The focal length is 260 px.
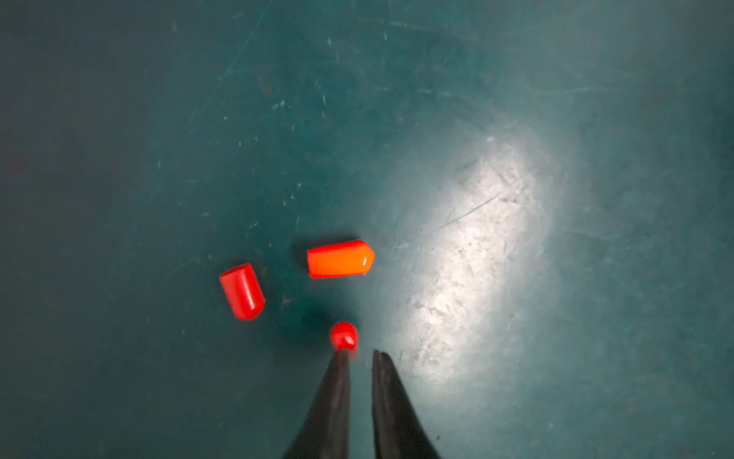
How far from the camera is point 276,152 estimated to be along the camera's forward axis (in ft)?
0.31

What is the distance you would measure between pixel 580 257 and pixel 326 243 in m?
0.12

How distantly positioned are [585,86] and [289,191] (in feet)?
0.42

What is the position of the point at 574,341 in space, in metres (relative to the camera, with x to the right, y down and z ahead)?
(0.102, 0.053, 0.124)

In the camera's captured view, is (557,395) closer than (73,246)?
No

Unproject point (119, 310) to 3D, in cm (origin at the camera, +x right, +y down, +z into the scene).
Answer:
(-8.8, 2.9, 9.2)

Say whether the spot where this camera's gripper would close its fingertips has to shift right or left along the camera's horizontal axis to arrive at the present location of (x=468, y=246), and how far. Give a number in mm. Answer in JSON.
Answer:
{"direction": "right", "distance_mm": 44}

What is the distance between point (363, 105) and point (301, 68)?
2.5 centimetres

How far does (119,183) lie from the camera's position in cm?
8.7

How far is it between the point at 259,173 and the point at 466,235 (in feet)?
0.28

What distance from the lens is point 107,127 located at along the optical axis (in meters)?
0.08

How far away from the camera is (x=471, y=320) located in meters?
0.11

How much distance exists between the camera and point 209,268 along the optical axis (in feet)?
0.31

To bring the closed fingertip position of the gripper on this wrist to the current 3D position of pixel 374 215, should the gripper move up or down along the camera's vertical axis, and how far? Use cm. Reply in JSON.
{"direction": "up", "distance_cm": 5.4}

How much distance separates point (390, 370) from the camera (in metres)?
0.08

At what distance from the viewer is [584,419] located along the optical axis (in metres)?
0.13

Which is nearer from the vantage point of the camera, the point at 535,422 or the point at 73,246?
the point at 73,246

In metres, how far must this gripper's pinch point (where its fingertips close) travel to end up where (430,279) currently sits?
0.04

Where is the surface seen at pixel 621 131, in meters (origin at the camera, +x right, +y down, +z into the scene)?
(0.114, -0.039, 0.113)

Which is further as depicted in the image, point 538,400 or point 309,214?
point 538,400

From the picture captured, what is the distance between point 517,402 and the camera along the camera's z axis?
0.12 metres

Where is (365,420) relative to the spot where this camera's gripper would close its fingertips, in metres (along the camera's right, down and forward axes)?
(0.000, 0.030, 0.017)

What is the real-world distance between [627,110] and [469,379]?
0.13 m

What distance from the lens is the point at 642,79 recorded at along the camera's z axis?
0.11 m

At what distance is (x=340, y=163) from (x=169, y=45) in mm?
66
